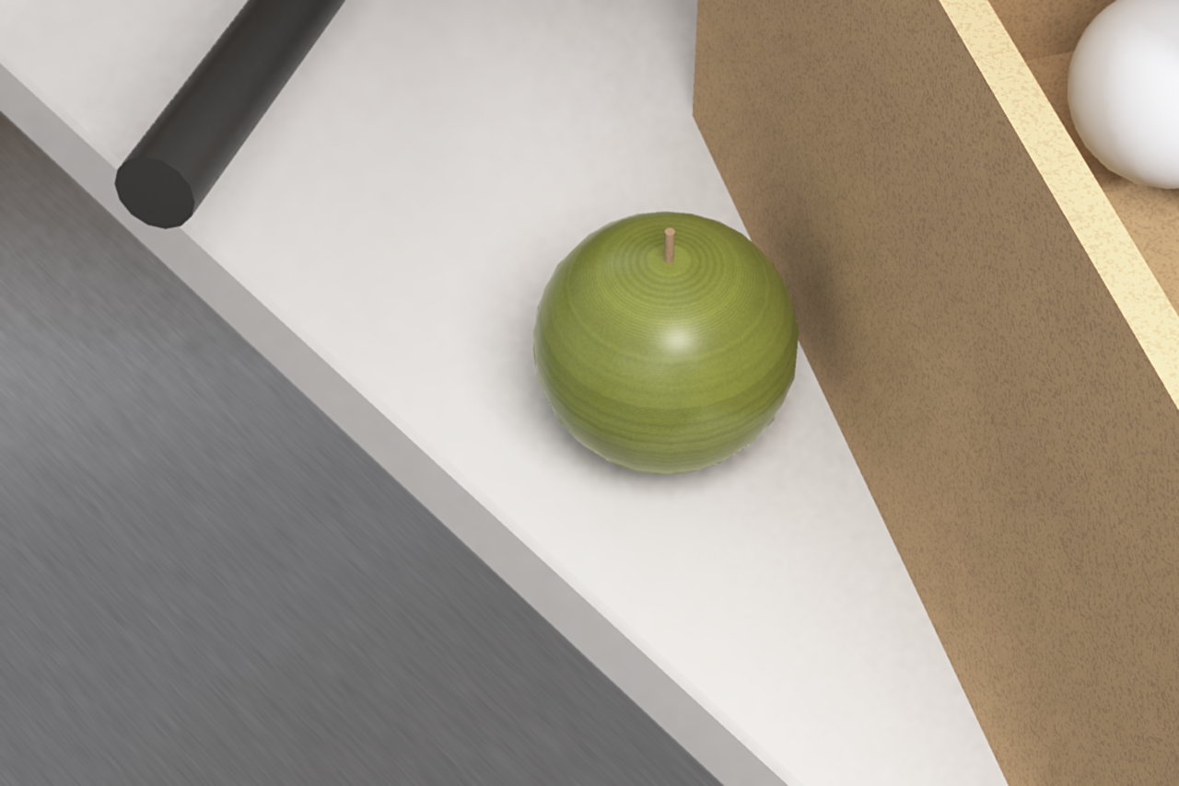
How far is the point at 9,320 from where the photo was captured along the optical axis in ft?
5.525

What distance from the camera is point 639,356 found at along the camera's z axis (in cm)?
61.8

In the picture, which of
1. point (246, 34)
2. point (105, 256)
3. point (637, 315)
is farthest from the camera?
point (105, 256)

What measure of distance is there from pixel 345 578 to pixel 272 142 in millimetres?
832

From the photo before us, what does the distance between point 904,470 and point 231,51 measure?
0.211 m

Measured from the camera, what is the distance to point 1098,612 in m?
0.520

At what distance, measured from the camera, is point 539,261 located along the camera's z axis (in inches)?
28.02

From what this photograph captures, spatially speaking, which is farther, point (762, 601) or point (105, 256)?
point (105, 256)

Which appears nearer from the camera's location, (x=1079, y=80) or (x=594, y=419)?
(x=594, y=419)

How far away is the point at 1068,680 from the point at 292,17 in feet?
0.940

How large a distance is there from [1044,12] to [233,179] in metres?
0.244

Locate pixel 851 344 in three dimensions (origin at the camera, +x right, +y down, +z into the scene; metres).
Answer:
(0.067, -0.012, 0.646)

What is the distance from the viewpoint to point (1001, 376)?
21.43 inches

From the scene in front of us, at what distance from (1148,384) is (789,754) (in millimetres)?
175

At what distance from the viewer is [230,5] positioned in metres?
0.780

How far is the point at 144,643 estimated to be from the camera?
1519 mm

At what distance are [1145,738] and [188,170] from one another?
278 mm

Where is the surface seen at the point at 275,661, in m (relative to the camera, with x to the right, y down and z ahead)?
(-0.188, 0.161, 1.511)

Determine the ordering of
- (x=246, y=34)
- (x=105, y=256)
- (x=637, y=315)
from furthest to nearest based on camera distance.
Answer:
(x=105, y=256) > (x=246, y=34) > (x=637, y=315)

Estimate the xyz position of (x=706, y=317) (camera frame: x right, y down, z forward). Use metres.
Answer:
(0.029, -0.018, 0.620)

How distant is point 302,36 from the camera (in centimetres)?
69.2

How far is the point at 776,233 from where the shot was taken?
27.15 inches

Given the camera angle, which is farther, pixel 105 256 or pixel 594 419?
pixel 105 256
